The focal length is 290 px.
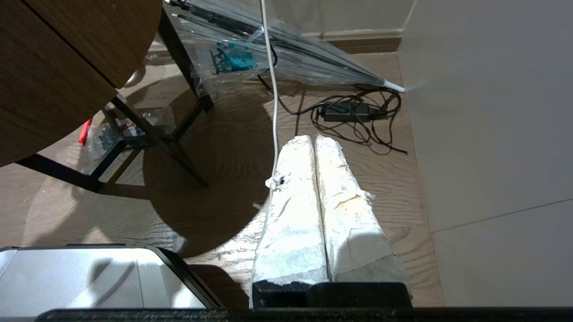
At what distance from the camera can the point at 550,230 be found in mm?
368

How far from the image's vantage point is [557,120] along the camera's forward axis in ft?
1.137

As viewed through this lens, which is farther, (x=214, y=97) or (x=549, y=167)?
(x=214, y=97)

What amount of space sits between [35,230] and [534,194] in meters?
1.124

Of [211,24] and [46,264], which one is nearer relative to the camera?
[46,264]

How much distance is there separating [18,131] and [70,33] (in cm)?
11.0

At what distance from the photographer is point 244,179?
823 mm

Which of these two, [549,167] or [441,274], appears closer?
[549,167]

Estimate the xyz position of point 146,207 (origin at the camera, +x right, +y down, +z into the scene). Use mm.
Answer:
(-392, 133, 812)

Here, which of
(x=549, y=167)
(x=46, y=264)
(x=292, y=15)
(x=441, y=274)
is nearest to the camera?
(x=549, y=167)

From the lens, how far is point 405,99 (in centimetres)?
85.8

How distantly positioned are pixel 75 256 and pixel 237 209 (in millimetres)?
390

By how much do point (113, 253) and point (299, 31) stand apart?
26.85 inches

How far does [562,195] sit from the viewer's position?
0.350 meters

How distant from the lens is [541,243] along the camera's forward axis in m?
0.382

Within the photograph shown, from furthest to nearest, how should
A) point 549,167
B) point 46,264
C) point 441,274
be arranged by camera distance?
point 441,274 → point 46,264 → point 549,167

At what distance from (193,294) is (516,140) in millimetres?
528

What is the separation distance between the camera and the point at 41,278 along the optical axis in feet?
1.467

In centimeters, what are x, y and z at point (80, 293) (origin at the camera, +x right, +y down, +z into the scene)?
(-30.6, 20.0, 42.7)

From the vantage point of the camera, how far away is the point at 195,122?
92.0cm

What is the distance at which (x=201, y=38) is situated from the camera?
2.430 ft

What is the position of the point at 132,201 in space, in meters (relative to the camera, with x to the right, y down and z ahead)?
(-0.436, 0.118, 0.822)

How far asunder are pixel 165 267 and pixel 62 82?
0.985ft
